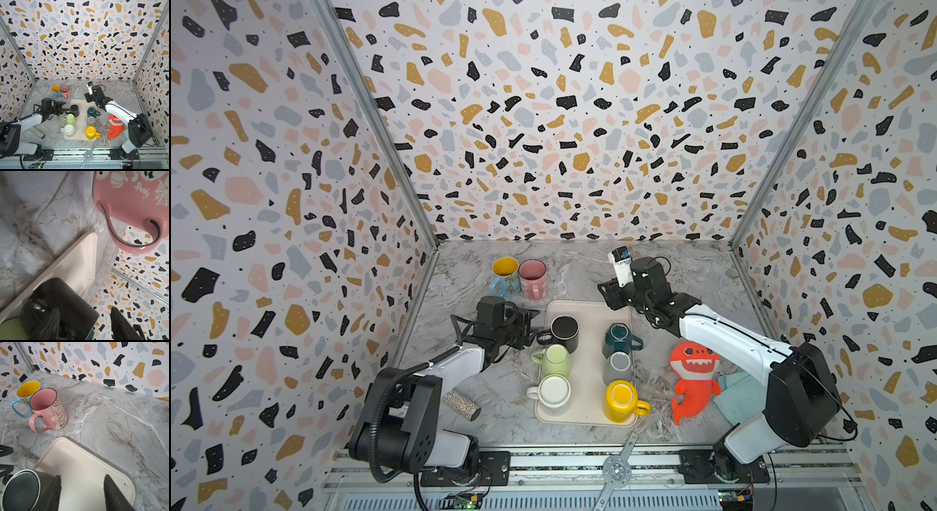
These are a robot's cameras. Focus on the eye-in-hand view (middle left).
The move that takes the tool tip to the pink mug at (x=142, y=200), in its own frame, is 0.066 m to the right, 0.096 m up and 0.062 m forward.
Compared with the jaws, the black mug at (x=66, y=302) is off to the left.
